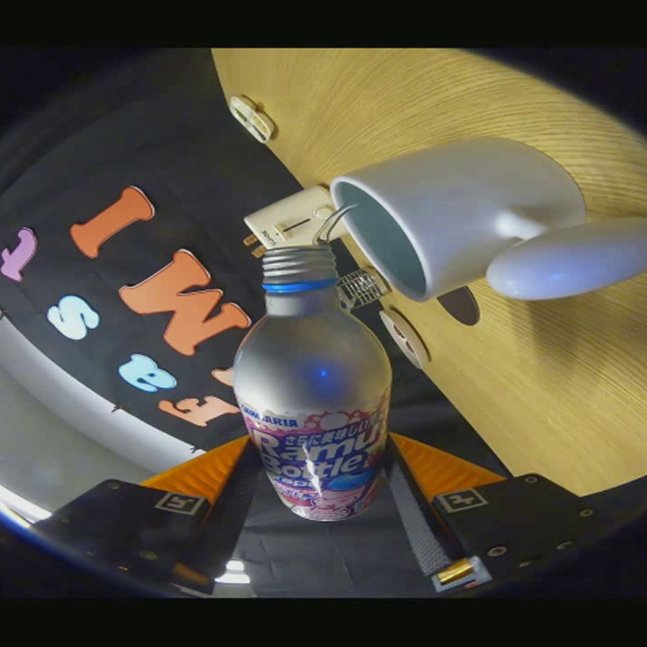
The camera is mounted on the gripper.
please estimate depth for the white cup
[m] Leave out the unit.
0.09
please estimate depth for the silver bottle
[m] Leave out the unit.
0.10
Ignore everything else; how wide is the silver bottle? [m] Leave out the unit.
0.06
